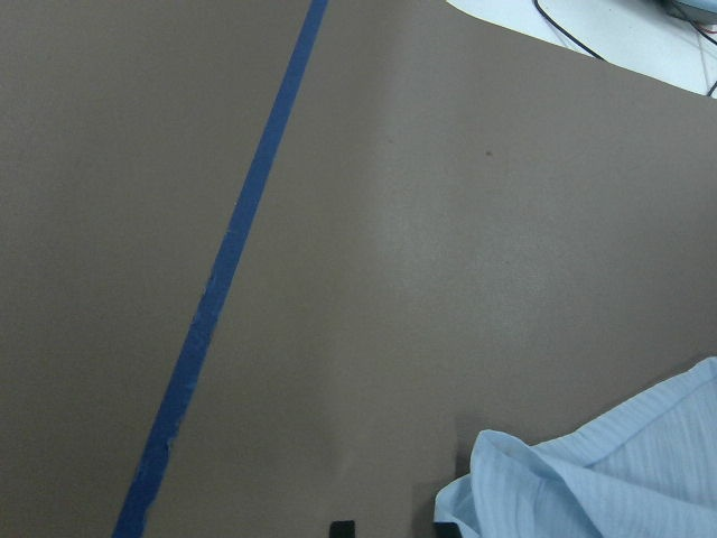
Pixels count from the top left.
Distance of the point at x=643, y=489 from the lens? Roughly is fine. 23cm
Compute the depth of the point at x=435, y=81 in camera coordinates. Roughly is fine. 32cm
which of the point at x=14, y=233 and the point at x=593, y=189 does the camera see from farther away the point at x=593, y=189
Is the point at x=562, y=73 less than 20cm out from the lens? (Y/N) N
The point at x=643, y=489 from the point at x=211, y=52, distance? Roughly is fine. 31cm
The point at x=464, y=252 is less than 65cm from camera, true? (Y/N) Y
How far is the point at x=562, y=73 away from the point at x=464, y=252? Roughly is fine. 17cm
